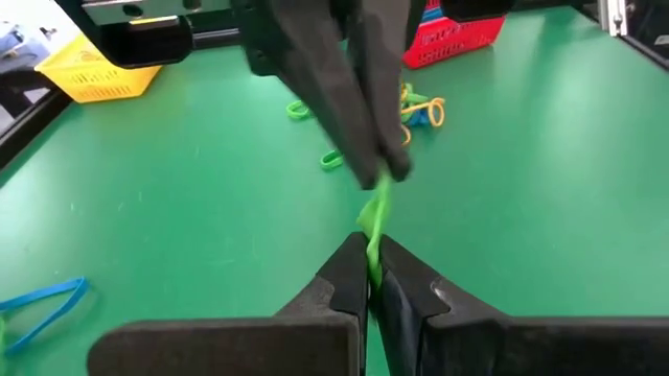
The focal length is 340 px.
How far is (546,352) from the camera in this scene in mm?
36

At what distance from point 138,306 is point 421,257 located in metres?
0.199

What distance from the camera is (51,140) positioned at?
0.399m

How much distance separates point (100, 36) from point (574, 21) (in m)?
0.559

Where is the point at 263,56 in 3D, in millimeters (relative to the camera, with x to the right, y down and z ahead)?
(-29, -53, 134)

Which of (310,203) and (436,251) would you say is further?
(310,203)

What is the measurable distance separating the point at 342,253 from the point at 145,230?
253 millimetres

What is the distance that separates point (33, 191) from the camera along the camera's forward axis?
335 millimetres

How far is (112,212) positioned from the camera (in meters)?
0.302

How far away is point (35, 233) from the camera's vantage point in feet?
0.964

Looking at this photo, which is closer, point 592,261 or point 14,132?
point 592,261

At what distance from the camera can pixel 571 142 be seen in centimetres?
29.6

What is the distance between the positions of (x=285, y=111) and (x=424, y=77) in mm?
168

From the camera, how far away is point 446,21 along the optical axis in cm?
37.9

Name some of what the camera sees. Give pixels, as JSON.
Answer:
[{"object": "band", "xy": [373, 213]}]

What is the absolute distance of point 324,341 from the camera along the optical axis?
0.035 metres

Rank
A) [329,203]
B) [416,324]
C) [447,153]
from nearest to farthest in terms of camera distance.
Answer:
[416,324]
[329,203]
[447,153]

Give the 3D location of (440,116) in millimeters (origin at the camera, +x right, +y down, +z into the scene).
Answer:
(100, -73, 329)
